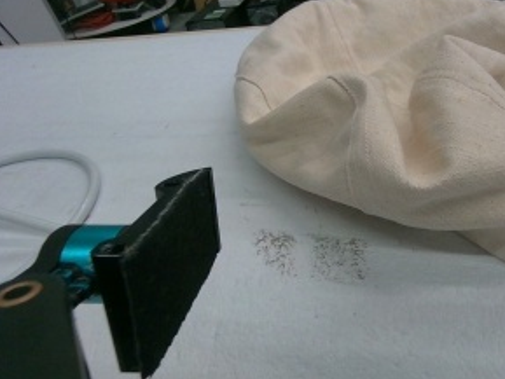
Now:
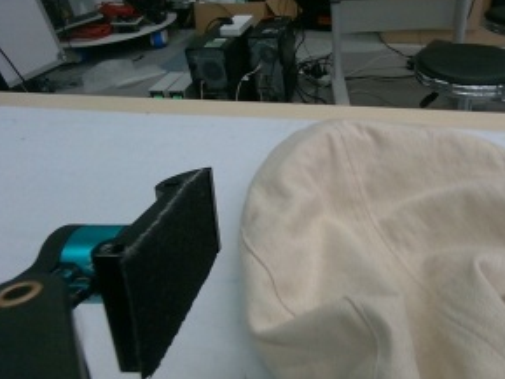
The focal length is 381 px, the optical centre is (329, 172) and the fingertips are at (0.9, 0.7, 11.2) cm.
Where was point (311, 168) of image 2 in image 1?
[300, 30]
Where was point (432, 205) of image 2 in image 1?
[416, 49]
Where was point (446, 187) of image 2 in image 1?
[429, 33]
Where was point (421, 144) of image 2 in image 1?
[405, 4]
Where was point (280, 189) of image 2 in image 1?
[271, 43]
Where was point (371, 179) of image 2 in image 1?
[358, 40]
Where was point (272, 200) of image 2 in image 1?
[264, 51]
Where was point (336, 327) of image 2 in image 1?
[320, 103]
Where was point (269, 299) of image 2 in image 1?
[260, 104]
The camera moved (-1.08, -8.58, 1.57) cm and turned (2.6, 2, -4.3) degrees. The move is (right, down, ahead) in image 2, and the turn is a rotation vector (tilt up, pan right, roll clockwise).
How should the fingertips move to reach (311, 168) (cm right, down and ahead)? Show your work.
Match in image 1: (300, 30)
Lens distortion: small
Corrected for the turn = (300, 30) rotated by (-2.6, -2, 4.3) degrees = (297, 47)
Parallax in y = 47 - 168 = -121 px
Pixels from centre = 47 - 172 = -125 px
Depth = (focal length * move down - pixels from centre * move ahead) / parallax = (381 * (-8.58) - (-125) * 1.57) / (-121) = (-3268.98 - (-196.25)) / (-121) = -3072.73 / (-121) = 25.4 cm
Right of the camera = (x - centre x) * depth / focal length = (311 - 329) * 25.4 / 381 = -1.2 cm
Down from the camera = (y - centre y) * depth / focal length = (168 - 172) * 25.4 / 381 = -0.3 cm
From the fingertips = (right, down, depth) - fingertips = (-1.2, -0.3, 25.4) - (0.9, 0.7, 11.2) = (-2.1, -1.0, 14.2) cm
Would the fingertips close on that exact spot? no
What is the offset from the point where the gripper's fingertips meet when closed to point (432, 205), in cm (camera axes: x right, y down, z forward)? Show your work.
Match in image 1: (416, 49)
Lens distortion: small
Corrected for the turn = (416, 49) rotated by (-2.6, -2, 4.3) degrees = (409, 75)
Parallax in y = 75 - 205 = -130 px
Pixels from centre = 75 - 172 = -97 px
Depth = (focal length * move down - pixels from centre * move ahead) / parallax = (381 * (-8.58) - (-97) * 1.57) / (-130) = (-3268.98 - (-152.29)) / (-130) = -3116.69 / (-130) = 24.0 cm
Right of the camera = (x - centre x) * depth / focal length = (432 - 329) * 24.0 / 381 = 6.5 cm
Down from the camera = (y - centre y) * depth / focal length = (205 - 172) * 24.0 / 381 = 2.1 cm
From the fingertips = (right, down, depth) - fingertips = (6.5, 2.1, 24.0) - (0.9, 0.7, 11.2) = (5.6, 1.4, 12.8) cm
Would the fingertips close on that exact spot? no
